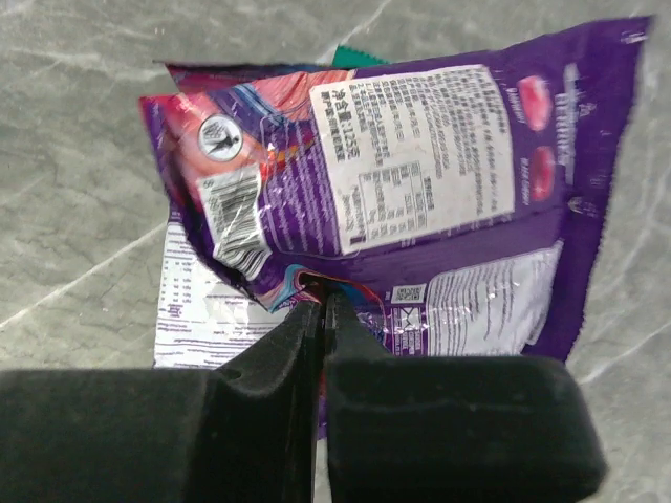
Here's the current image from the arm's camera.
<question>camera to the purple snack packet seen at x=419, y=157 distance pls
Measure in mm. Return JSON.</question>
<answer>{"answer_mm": 121}</answer>
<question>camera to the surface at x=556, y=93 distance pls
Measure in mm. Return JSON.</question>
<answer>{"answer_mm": 135}</answer>
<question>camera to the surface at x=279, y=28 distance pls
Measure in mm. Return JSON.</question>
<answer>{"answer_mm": 204}</answer>
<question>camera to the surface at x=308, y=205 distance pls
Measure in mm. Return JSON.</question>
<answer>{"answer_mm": 116}</answer>
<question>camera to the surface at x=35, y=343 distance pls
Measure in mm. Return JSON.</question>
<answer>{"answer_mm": 164}</answer>
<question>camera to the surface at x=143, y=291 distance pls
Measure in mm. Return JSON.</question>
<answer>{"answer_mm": 178}</answer>
